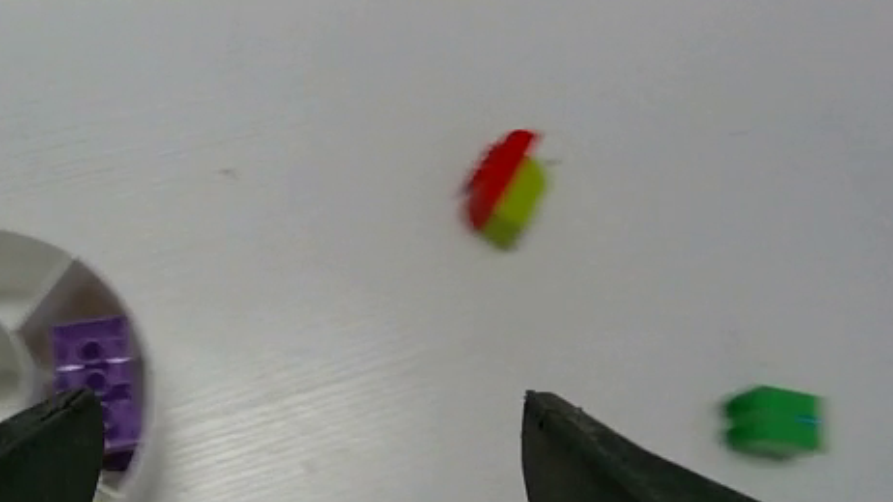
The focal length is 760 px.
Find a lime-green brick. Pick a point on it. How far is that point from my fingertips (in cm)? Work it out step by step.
Where the fingertips would meet: pixel (308, 407), depth ≈ 14.9 cm
Lime-green brick: pixel (524, 194), depth ≈ 43.7 cm
Ahead = object depth − fingertip depth = 43.7 − 14.9 = 28.8 cm
Right of the fingertips ≈ 11.4 cm
Down from the fingertips ≈ -9.1 cm
Total distance = √(ahead² + right² + down²) = √(28.8² + 11.4² + (-9.1)²) = 32.3 cm
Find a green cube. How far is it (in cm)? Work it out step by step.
Pixel: (772, 421)
Opposite edges: (773, 387), (773, 456)
Size in pixels = 456 − 387 = 69 px
Actual size ≈ 4.0 cm
Distance from the camera = focal length × actual size ÷ size in pixels = 760 × 4.0 ÷ 69 = 44.1 cm
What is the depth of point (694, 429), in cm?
43.9
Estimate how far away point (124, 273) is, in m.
0.416
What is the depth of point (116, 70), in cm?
45.8
